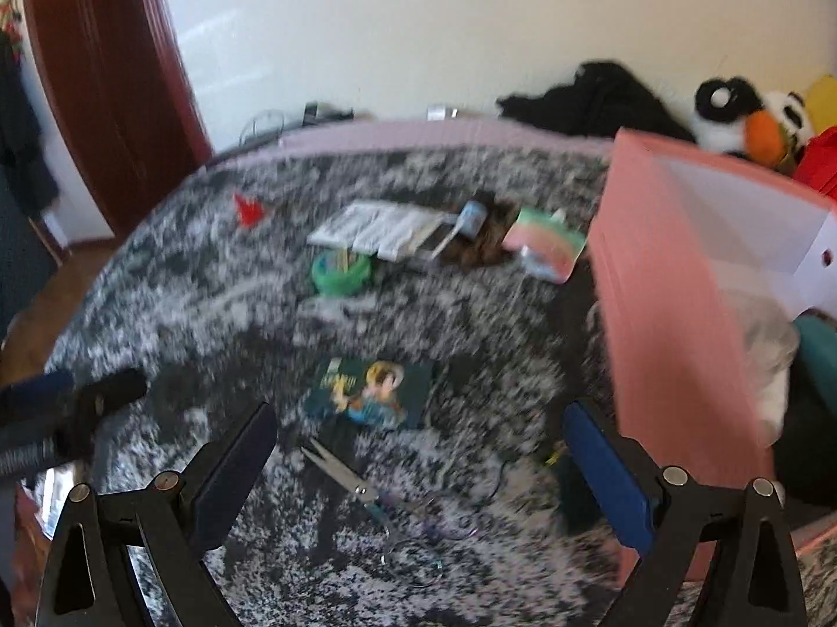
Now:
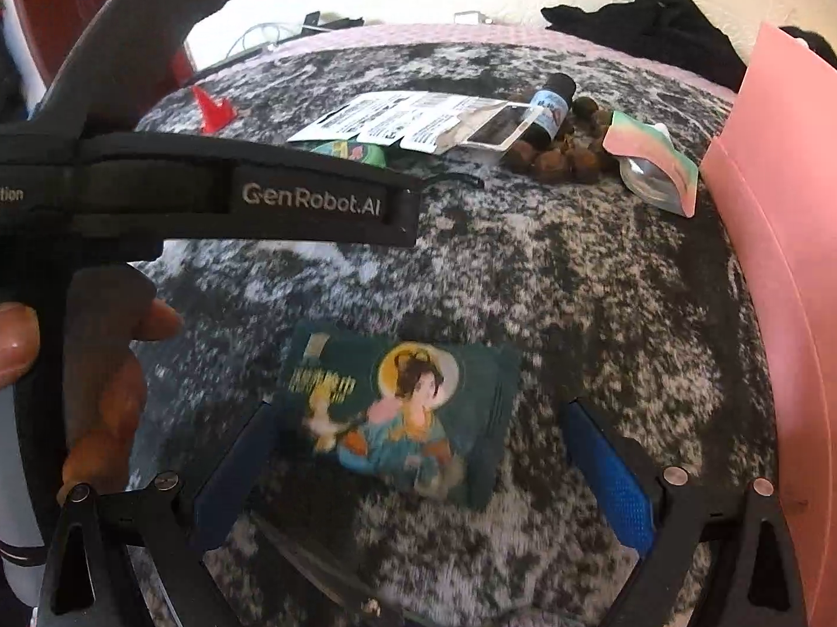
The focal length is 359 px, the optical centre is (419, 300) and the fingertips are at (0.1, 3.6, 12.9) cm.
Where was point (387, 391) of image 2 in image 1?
[370, 383]
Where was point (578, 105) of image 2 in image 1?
[499, 206]
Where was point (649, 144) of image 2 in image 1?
[539, 234]
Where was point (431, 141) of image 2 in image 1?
[395, 250]
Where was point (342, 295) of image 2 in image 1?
[347, 341]
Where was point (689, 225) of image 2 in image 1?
[562, 287]
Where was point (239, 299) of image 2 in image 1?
[289, 343]
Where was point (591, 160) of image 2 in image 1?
[499, 250]
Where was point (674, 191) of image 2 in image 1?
[551, 267]
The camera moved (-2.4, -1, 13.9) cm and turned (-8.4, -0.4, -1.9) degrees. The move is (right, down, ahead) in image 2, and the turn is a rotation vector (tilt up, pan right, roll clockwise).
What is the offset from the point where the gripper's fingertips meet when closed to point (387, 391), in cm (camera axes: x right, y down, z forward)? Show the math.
Same point in image 1: (370, 383)
Lens distortion: small
With the camera's turn undone = (370, 383) rotated by (8.4, 0.4, 1.9) degrees = (372, 327)
Parallax in y = 327 - 391 = -64 px
Pixels from centre = 327 - 300 = 27 px
Depth = (focal length · move down - pixels from centre · move ahead) / parallax = (359 · (-1) - 27 · 13.9) / (-64) = (-359 - 375.3) / (-64) = -734.3 / (-64) = 11.5 cm
Right of the camera = (x - centre x) · depth / focal length = (387 - 419) · 11.5 / 359 = -1.0 cm
Down from the camera = (y - centre y) · depth / focal length = (391 - 300) · 11.5 / 359 = 2.9 cm
From the fingertips = (right, down, depth) - fingertips = (-1.0, 2.9, 11.5) - (0.1, 3.6, 12.9) = (-1.1, -0.7, -1.4) cm
Is that point where the fingertips would close? yes
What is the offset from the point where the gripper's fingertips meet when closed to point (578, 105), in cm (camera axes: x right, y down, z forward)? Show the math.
Same point in image 1: (499, 206)
Lens distortion: too large to triangulate
Estimated depth ≈ 21.5 cm
Right of the camera ≈ 11.6 cm
Down from the camera ≈ -14.2 cm
From the fingertips = (right, down, depth) - fingertips = (11.6, -14.2, 21.5) - (0.1, 3.6, 12.9) = (11.5, -17.8, 8.6) cm
Is that point where the fingertips would close? no
